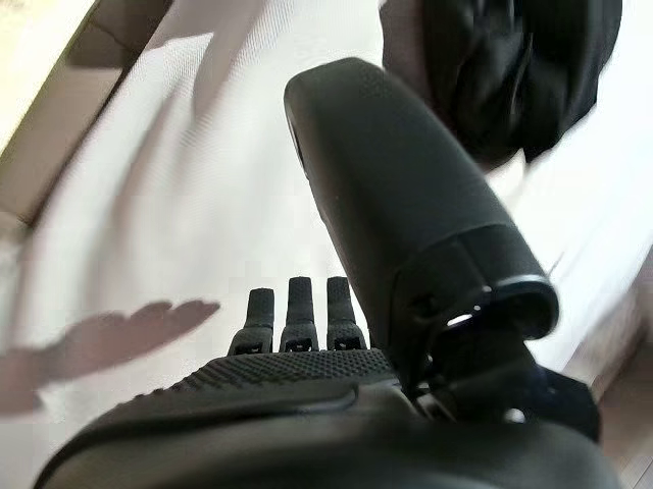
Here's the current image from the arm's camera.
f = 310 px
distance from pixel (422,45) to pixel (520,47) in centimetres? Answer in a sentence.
It comes to 9.4 centimetres.
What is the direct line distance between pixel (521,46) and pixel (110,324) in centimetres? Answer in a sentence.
I'd say 49.6 centimetres.
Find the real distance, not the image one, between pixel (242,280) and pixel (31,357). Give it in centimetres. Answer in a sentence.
I'd say 21.1 centimetres.
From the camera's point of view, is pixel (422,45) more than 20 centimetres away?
Yes.
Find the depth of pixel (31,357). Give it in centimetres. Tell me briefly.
30.3 centimetres.
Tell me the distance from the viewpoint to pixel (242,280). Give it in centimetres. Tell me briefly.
Maybe 34.5 centimetres.
